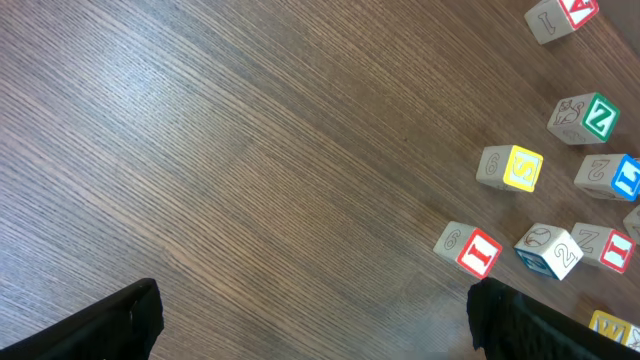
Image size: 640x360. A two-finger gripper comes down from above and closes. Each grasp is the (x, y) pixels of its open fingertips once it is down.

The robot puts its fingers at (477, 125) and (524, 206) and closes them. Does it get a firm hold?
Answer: Yes

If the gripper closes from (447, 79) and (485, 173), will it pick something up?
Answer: No

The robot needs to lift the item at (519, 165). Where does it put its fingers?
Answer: [[491, 210], [511, 130]]

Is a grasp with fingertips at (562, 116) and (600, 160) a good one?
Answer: No

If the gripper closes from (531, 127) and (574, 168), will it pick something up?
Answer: No

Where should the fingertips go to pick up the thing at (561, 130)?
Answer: [[565, 82], [578, 159]]

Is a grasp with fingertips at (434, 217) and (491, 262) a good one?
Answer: Yes

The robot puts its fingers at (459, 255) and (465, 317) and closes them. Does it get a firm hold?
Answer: No

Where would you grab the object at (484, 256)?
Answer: [[448, 207], [469, 280]]

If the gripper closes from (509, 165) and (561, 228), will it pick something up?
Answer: No

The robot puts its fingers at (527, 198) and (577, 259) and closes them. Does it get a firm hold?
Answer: No

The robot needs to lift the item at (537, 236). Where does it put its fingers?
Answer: [[509, 280], [566, 218]]

